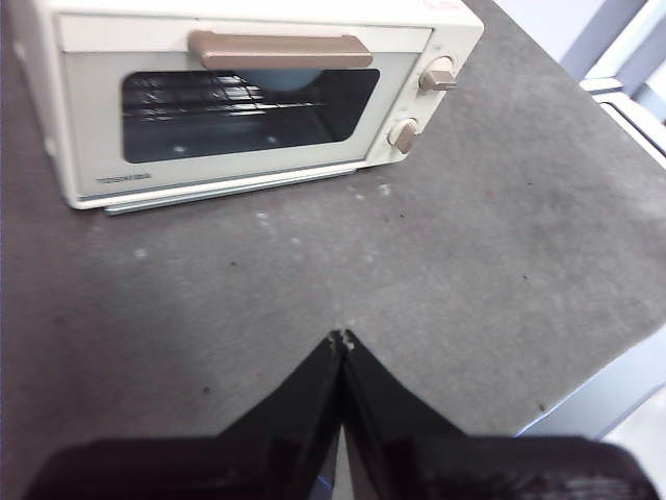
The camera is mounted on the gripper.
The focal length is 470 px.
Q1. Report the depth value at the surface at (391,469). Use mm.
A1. 65

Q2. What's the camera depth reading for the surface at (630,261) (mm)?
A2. 661

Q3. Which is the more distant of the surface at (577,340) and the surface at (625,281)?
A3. surface at (625,281)

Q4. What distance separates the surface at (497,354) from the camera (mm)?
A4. 488

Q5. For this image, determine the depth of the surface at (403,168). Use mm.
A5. 610

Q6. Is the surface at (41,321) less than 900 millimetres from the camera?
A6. Yes.

